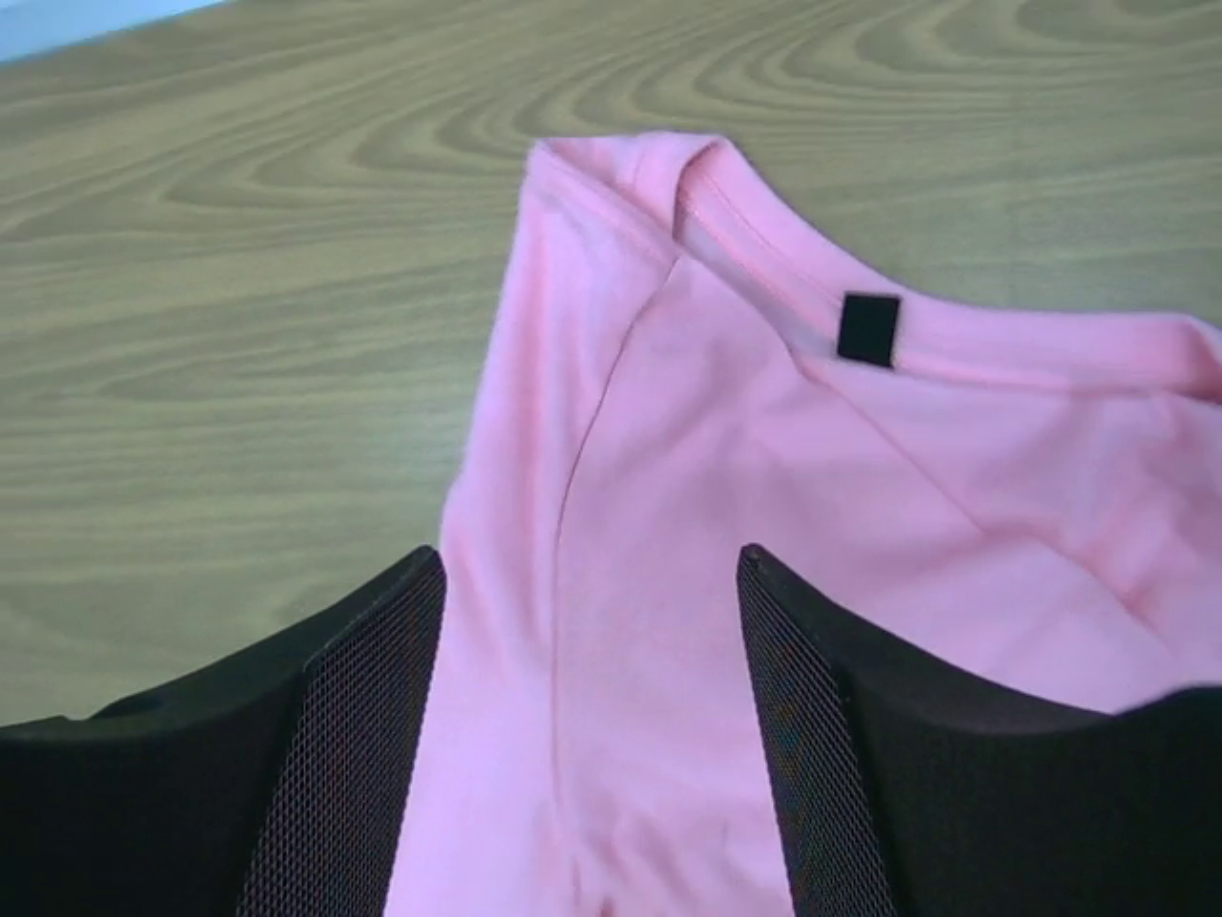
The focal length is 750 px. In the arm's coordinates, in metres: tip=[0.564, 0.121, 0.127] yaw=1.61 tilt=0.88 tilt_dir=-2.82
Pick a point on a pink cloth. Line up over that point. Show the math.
Pink cloth: pixel (1003, 495)
Spot straight below the gripper: (695, 512)
Error right in the image: about 0.089 m
Error up in the image: about 0.007 m
Image right, in the arm's axes = (cos(yaw), sin(yaw)) = (cos(1.61), sin(1.61)) = (-0.039, 0.999)
Image up, in the arm's axes = (-sin(yaw), cos(yaw)) = (-0.999, -0.039)
Move = error right * image right + error up * image up = 0.089 * (-0.039, 0.999) + 0.007 * (-0.999, -0.039) = (-0.010, 0.089) m
Goal = tip + move = (0.564, 0.121) + (-0.010, 0.089) = (0.554, 0.210) m
Length of the move = sqrt((-0.010)^2 + 0.089^2) = 0.090 m
Lined up before the move (within 0.02 m)? 0.090 >= 0.02, so no
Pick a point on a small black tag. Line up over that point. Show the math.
Small black tag: pixel (867, 316)
Spot straight below the gripper: (695, 512)
Error right in the image: about 0.052 m
Error up in the image: about 0.058 m
Image right, in the arm's axes = (cos(yaw), sin(yaw)) = (cos(1.61), sin(1.61)) = (-0.039, 0.999)
Image up, in the arm's axes = (-sin(yaw), cos(yaw)) = (-0.999, -0.039)
Move = error right * image right + error up * image up = 0.052 * (-0.039, 0.999) + 0.058 * (-0.999, -0.039) = (-0.060, 0.050) m
Goal = tip + move = (0.564, 0.121) + (-0.060, 0.050) = (0.504, 0.171) m
Length of the move = sqrt((-0.060)^2 + 0.050^2) = 0.078 m
Lined up before the move (within 0.02 m)? 0.078 >= 0.02, so no
